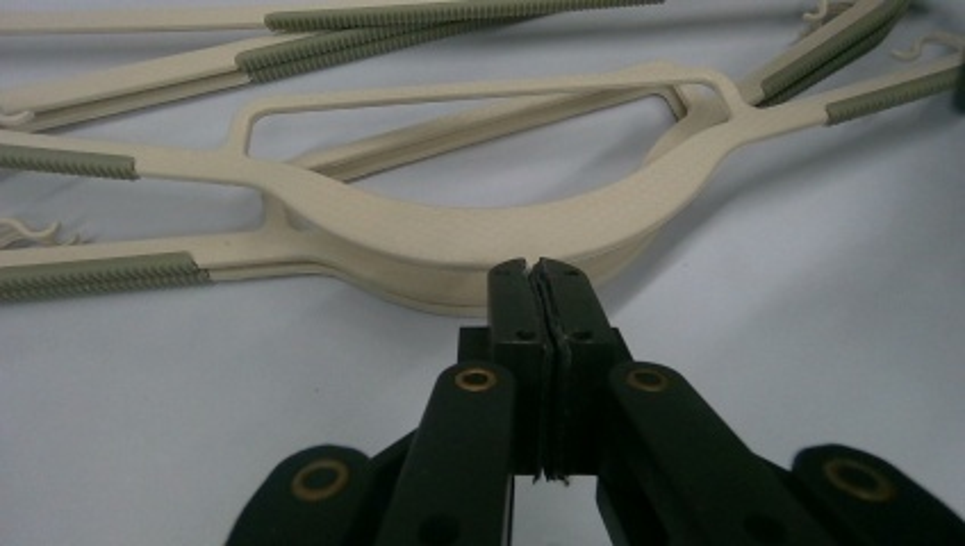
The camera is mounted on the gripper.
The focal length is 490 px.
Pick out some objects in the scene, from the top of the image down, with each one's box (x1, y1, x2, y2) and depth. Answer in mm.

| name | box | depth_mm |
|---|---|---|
| beige plastic clothes hanger | [0, 0, 662, 132] | 187 |
| beige plastic clothes hanger | [48, 0, 899, 293] | 186 |
| beige plastic clothes hanger | [0, 52, 960, 312] | 121 |

